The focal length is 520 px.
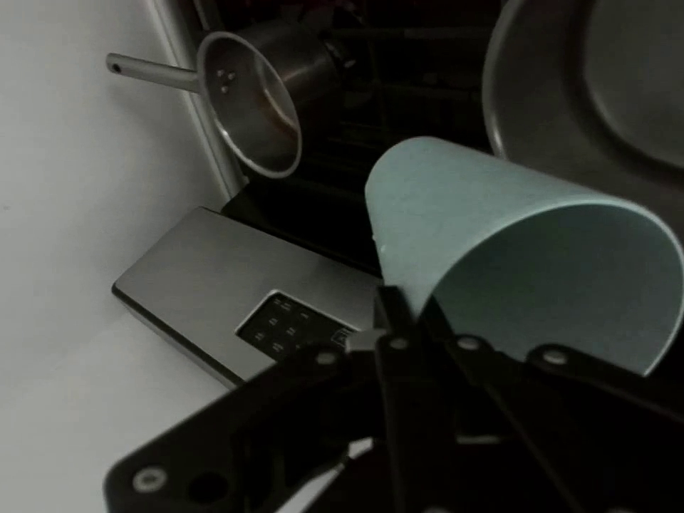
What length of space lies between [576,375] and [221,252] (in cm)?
58.9

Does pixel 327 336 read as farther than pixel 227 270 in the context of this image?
No

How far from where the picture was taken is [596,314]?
0.19m

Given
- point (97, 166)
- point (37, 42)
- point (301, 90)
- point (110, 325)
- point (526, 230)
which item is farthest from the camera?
point (110, 325)

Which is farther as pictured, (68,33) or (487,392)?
(68,33)

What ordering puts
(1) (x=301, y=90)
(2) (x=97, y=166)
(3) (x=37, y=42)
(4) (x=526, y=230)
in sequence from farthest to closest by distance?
(2) (x=97, y=166), (3) (x=37, y=42), (1) (x=301, y=90), (4) (x=526, y=230)

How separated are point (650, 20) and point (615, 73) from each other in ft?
0.12

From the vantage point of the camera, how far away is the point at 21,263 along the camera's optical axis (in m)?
0.67

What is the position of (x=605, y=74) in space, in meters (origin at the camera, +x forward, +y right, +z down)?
(0.349, 0.169, -0.117)

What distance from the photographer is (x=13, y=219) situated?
0.64m

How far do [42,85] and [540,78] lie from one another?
57.7 cm

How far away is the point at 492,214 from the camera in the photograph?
147 mm

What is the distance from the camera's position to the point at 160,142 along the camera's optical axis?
756mm

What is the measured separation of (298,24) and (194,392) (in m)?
0.49

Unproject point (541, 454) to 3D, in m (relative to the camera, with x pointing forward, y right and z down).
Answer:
(0.085, 0.031, 0.031)

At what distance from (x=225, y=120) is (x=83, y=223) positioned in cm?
28.3

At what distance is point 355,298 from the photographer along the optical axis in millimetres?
552

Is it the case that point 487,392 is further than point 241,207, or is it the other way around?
point 241,207

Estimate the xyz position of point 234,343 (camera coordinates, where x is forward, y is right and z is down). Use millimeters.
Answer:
(566, -118, 95)

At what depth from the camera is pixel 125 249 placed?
767mm

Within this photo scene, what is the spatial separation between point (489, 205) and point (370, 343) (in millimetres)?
54

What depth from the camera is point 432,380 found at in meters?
0.10

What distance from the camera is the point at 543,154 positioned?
349mm
